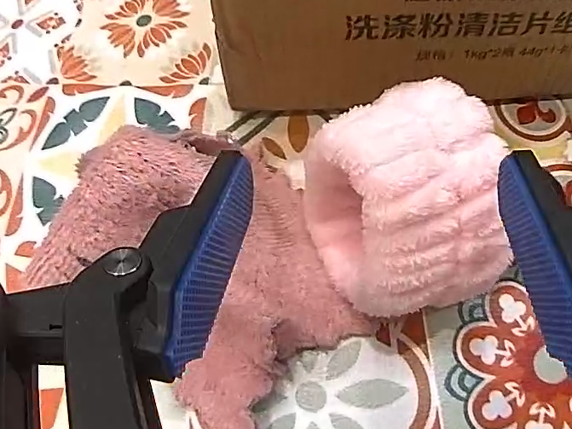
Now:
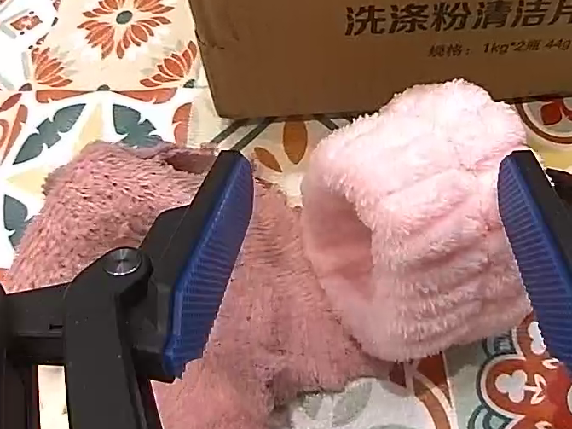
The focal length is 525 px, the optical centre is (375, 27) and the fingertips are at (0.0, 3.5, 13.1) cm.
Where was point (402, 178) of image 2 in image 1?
[388, 154]
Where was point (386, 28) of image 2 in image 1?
[380, 35]
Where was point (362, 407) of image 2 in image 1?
[352, 363]
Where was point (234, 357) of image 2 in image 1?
[242, 313]
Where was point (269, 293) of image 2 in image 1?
[274, 261]
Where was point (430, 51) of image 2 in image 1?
[418, 55]
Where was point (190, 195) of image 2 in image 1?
[200, 183]
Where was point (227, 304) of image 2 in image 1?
[238, 267]
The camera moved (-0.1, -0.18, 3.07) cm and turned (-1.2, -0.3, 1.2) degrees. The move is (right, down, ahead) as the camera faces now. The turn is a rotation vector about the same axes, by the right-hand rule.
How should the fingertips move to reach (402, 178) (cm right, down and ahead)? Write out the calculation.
Match in image 1: (388, 154)
Lens distortion: small
Corrected for the turn = (388, 154) rotated by (1.2, 0.3, -1.2) degrees = (393, 142)
Shift in y = 142 - 178 = -36 px
Pixels from centre = 142 - 27 = 115 px
Depth = (focal length * move down - pixels from centre * move ahead) / shift = (525 * (-0.18) - 115 * 3.07) / (-36) = (-94.5 - 353.05) / (-36) = -447.55 / (-36) = 12.4 cm
Right of the camera = (x - centre x) * depth / focal length = (402 - 375) * 12.4 / 525 = 0.6 cm
Down from the camera = (y - centre y) * depth / focal length = (178 - 27) * 12.4 / 525 = 3.6 cm
From the fingertips = (right, down, depth) - fingertips = (0.6, 3.6, 12.4) - (0.0, 3.5, 13.1) = (0.6, 0.1, -0.7) cm
Between the fingers? yes
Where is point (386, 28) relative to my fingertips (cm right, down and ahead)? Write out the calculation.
Match in image 1: (380, 35)
Lens distortion: small
Corrected for the turn = (380, 35) rotated by (1.2, 0.3, -1.2) degrees = (383, 24)
Shift in y = 24 - 28 = -4 px, too small to triangulate
Depth ~ 18.1 cm
Right of the camera = (x - centre x) * depth / focal length = (386 - 375) * 18.1 / 525 = 0.4 cm
Down from the camera = (y - centre y) * depth / focal length = (28 - 27) * 18.1 / 525 = 0.0 cm
From the fingertips = (right, down, depth) - fingertips = (0.4, 0.0, 18.1) - (0.0, 3.5, 13.1) = (0.4, -3.5, 5.0) cm
Between the fingers? no
